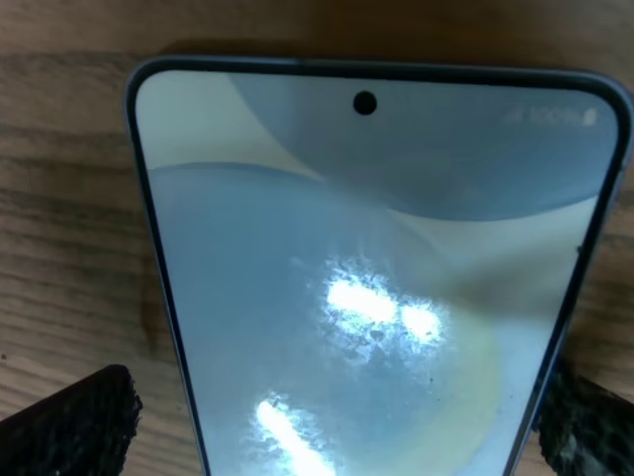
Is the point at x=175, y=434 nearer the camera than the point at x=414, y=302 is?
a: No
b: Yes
a

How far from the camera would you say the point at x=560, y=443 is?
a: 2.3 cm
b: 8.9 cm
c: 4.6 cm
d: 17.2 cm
b

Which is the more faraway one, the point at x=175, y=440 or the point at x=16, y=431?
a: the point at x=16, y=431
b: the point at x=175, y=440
b

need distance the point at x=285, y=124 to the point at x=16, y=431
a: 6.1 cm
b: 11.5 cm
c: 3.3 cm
a

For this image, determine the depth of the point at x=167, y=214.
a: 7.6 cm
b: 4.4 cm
a

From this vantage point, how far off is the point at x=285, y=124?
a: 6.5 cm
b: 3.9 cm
a

